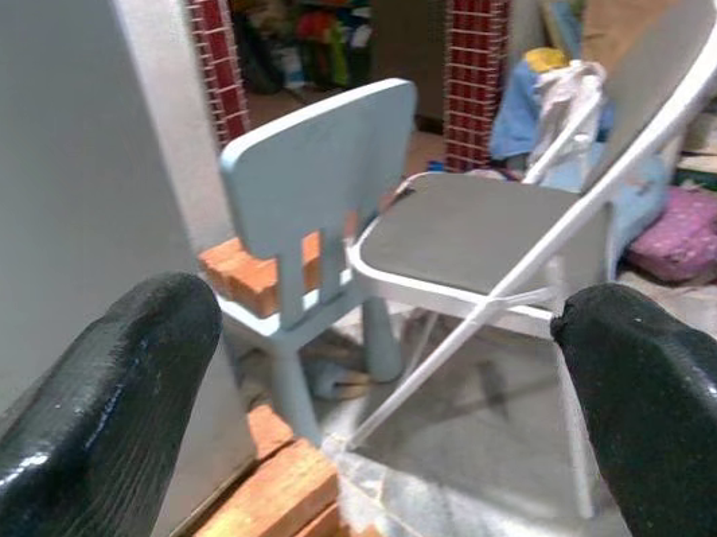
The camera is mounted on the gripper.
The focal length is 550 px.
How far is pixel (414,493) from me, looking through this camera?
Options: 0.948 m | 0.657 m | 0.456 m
0.948 m
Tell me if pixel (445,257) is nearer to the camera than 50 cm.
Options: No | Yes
No
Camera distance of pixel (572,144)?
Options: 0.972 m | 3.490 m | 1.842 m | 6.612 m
0.972 m
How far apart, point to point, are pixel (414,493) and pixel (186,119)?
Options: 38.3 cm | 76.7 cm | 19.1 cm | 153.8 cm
76.7 cm
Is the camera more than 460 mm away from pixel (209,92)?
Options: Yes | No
Yes
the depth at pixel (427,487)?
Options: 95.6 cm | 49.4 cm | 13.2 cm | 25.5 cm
95.6 cm
